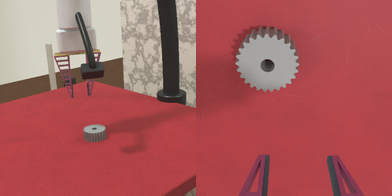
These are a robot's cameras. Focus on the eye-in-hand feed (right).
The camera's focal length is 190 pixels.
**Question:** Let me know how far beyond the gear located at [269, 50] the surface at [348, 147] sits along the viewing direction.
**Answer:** My estimate is 0.112 metres.

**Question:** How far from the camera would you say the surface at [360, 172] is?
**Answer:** Close to 0.301 metres.

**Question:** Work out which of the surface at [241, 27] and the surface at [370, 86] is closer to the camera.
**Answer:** It looks like the surface at [241, 27] is nearer.

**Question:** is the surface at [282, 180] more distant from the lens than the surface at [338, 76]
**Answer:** Yes.

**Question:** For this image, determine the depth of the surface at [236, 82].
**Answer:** The depth is 0.192 metres.

